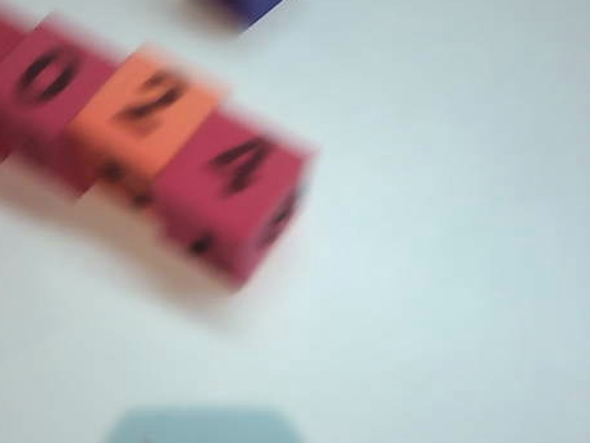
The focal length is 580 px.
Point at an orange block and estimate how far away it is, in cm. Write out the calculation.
Pixel: (143, 115)
Edges: (100, 176), (176, 68)
Size in the image = sqrt((176 - 100)^2 + (176 - 68)^2) = 132 px
Actual size: about 6.2 cm
Depth = focal length * actual size / size in the image = 580 * 6.2 / 132 = 27.2 cm
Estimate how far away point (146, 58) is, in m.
0.272
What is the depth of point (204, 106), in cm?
26.1
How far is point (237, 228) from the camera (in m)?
0.237
